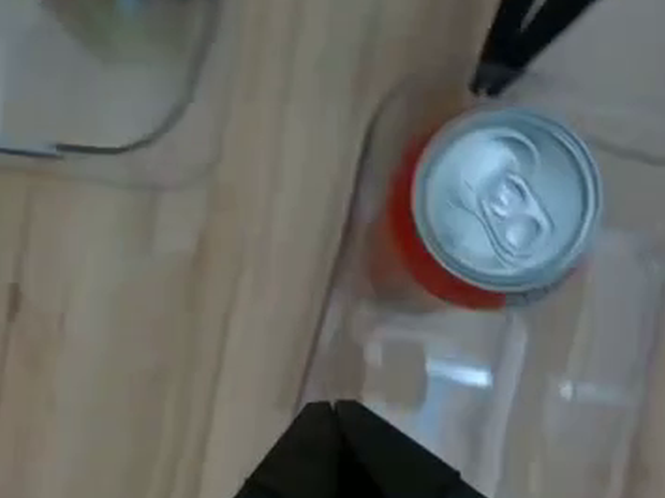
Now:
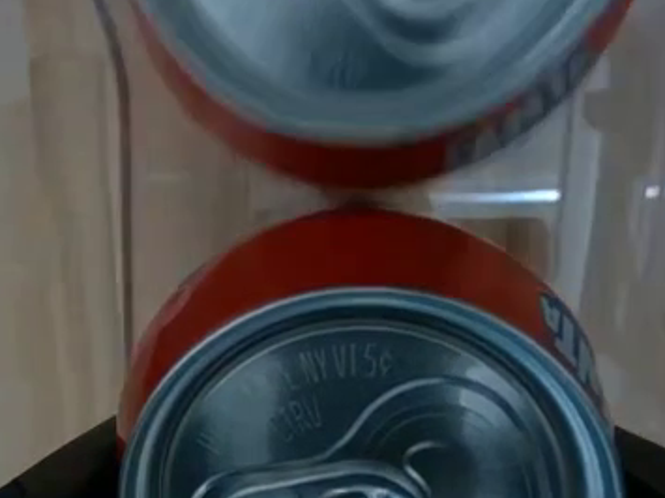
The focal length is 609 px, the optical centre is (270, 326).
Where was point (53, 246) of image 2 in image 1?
[182, 350]
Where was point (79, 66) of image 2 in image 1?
[231, 244]
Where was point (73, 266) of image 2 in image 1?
[193, 367]
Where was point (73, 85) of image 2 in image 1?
[224, 254]
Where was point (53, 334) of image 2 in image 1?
[165, 410]
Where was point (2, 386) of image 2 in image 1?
[115, 440]
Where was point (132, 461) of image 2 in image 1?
on the gripper
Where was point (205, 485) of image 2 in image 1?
moved
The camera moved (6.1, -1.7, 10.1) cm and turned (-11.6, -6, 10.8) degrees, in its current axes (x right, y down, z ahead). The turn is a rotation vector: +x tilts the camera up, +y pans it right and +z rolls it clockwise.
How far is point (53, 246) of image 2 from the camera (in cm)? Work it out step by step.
In image 1: (182, 350)
Lens distortion: small
Without the rotation = (182, 350) rotated by (11.6, 6, -10.8) degrees = (240, 237)
Shift in x = 240 - 53 = 187 px
Pixels from centre = 240 - 270 = -30 px
Depth = (focal length * move right - pixels from centre * move ahead) / shift = (609 * 6.1 - (-30) * 10.1) / 187 = (3714.9 - (-303)) / 187 = 4017.9 / 187 = 21.5 cm
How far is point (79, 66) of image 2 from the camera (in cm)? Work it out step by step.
In image 1: (231, 244)
Lens distortion: small
Without the rotation = (231, 244) rotated by (11.6, 6, -10.8) degrees = (267, 117)
Shift in x = 267 - 79 = 188 px
Pixels from centre = 267 - 270 = -3 px
Depth = (focal length * move right - pixels from centre * move ahead) / shift = (609 * 6.1 - (-3) * 10.1) / 188 = (3714.9 - (-30.3)) / 188 = 3745.2 / 188 = 19.9 cm
